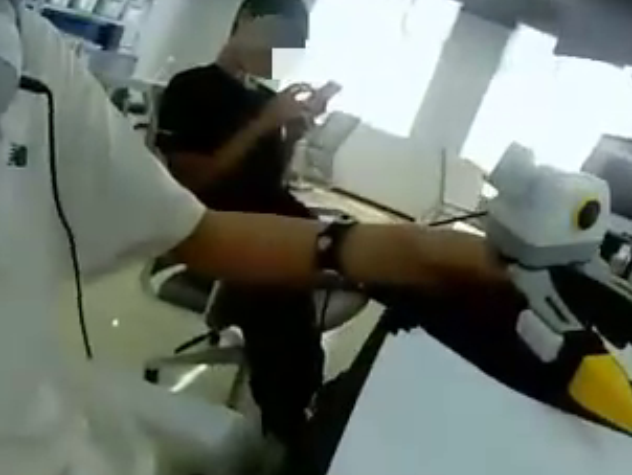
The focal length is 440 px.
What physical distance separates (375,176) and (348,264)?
4.37 meters

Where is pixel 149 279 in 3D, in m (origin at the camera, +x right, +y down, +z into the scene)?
(-0.446, 0.097, 1.114)

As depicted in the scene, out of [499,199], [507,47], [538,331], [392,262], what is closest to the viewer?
[538,331]

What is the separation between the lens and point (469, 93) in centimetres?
431.2

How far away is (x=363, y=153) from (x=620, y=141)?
380.5 cm

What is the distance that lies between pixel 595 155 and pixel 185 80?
1.10m

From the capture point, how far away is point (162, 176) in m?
0.45

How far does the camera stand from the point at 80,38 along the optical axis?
3703 millimetres

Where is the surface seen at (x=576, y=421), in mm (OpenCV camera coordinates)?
(147, 105, 205)

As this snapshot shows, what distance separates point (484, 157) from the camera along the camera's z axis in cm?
431.8

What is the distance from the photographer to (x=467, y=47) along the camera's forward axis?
4.25m

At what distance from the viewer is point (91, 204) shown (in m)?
0.38

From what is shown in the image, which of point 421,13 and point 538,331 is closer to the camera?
point 538,331

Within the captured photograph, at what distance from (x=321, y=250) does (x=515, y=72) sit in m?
4.58

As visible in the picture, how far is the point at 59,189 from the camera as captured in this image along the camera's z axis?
1.136 ft

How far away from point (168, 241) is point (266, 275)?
122 millimetres

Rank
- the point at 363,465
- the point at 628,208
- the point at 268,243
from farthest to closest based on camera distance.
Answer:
the point at 628,208 → the point at 268,243 → the point at 363,465

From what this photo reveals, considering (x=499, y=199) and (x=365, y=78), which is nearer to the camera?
(x=499, y=199)

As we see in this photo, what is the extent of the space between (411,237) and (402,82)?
15.033 ft

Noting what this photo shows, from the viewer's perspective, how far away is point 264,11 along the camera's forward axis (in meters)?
1.09

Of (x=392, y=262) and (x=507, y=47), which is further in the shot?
(x=507, y=47)

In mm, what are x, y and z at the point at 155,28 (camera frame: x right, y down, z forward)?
(-1978, -2454, 4547)

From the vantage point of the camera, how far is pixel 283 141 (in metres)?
1.13
